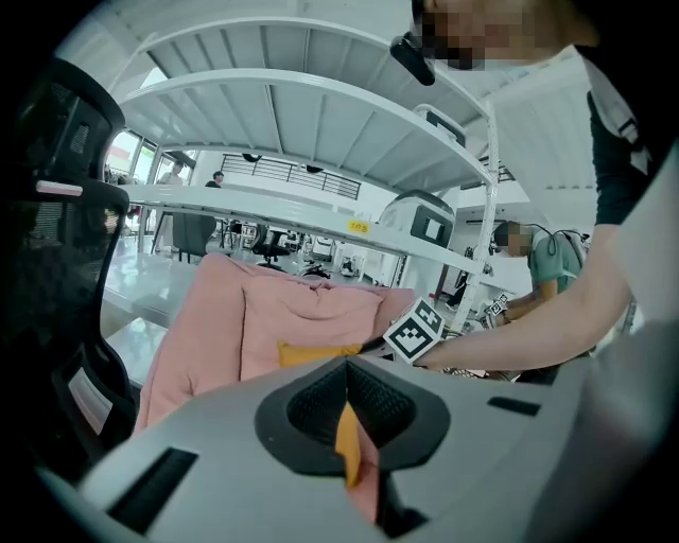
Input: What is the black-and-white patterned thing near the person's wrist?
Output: A cube with square fiducial markers
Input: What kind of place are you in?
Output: You are in a bright indoor workspace with white metal shelving and office chairs.
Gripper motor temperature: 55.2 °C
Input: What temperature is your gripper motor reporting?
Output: 55.2 °C
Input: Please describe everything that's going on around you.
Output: A soft pink fabric item with a patch of yellow-orange lies in front of your gripper, below white metal shelves. A person in a dark top reaches in from the right, and another person in a green top is further back. A black mesh chair stands on the left, with more chairs and people in the bright room behind.
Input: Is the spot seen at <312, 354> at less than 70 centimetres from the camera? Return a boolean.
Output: True
